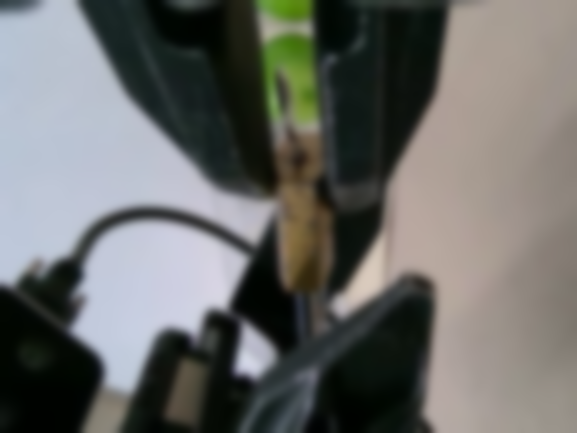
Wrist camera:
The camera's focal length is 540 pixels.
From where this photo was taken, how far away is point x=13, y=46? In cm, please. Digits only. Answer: 58.6
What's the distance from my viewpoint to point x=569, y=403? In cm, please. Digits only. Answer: 22.7
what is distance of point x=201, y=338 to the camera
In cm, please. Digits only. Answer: 16.2
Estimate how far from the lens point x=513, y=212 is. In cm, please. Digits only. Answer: 24.9
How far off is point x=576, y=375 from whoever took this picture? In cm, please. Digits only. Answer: 22.1
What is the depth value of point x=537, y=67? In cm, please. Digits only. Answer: 21.8
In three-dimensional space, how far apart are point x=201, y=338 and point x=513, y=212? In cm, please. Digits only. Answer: 16.4
